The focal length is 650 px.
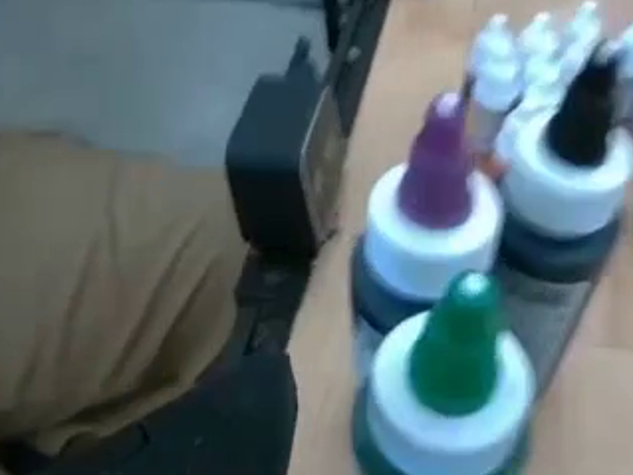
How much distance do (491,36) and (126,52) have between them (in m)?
1.608

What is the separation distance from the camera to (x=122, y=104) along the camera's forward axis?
1.588 metres

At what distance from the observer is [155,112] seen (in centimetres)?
156.7

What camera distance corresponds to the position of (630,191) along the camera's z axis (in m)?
0.254

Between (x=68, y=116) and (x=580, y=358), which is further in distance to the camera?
(x=68, y=116)

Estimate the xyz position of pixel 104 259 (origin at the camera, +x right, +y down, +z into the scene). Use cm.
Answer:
(-16.5, 1.8, 54.3)

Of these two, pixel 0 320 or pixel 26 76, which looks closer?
pixel 0 320

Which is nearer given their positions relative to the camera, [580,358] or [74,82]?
[580,358]

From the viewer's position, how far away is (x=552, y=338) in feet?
0.533

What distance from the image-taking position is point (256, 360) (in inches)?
3.81

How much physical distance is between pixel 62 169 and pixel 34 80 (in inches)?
48.50

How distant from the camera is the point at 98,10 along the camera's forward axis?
1.851 meters

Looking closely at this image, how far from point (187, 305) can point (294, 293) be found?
13.49 inches

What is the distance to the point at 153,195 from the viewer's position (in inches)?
22.41

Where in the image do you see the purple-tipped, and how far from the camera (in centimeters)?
(427,221), 12.1 centimeters

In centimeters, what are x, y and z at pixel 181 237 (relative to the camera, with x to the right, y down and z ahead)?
(-10.9, 0.0, 56.0)

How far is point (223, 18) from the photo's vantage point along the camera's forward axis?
180.4 cm

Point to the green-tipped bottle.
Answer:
(447, 422)

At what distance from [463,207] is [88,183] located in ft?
1.605
